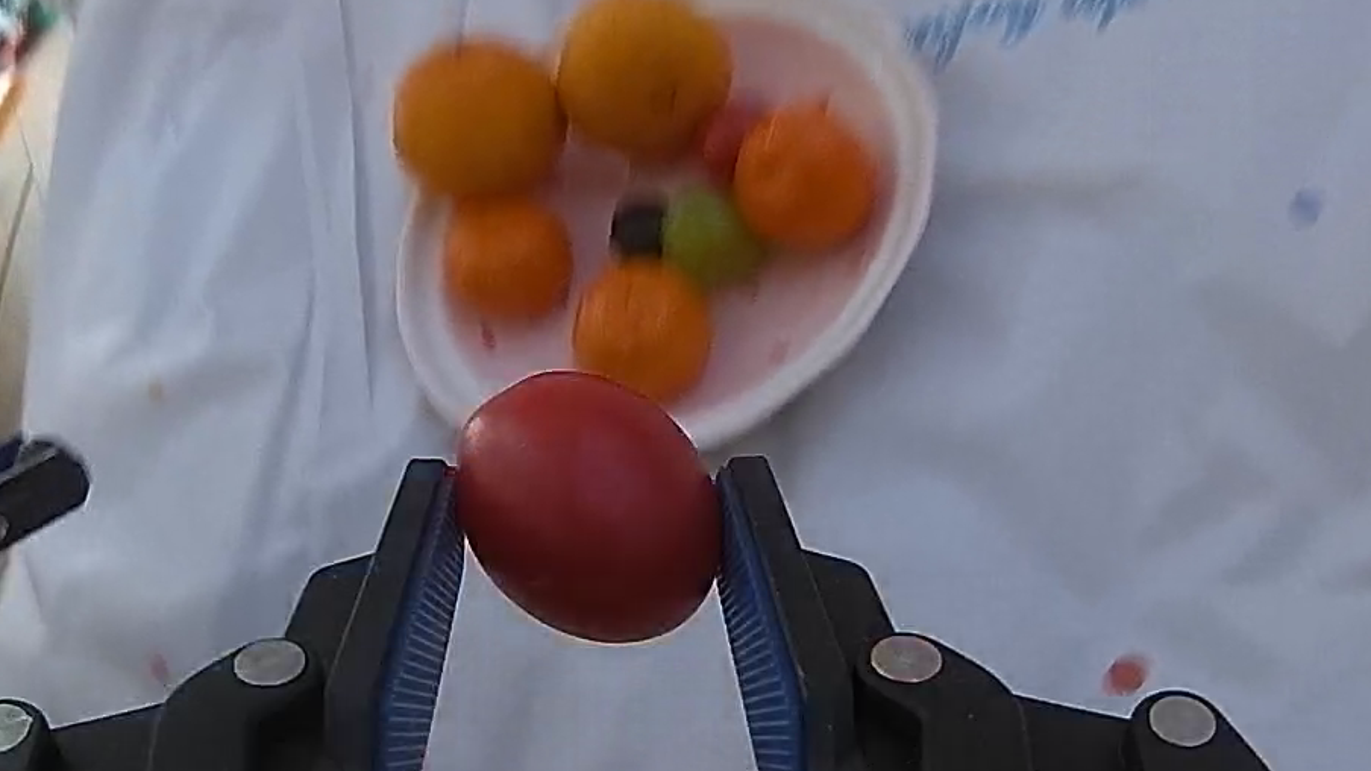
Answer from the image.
Question: In terms of the image's left and right, which way does the white plate at [796, 37] go to reach the small red tomato at [587, 503]?
Answer: left

Question: Using the small red tomato at [587, 503] as the baseline, is the white plate at [796, 37] closer to the camera or farther from it?
Answer: farther

Question: Is the small red tomato at [587, 503] slimmer than 6.3 cm?
Answer: yes

Question: To get to the white plate at [796, 37], does the small red tomato at [587, 503] need to travel up or down in the frame?
Answer: up

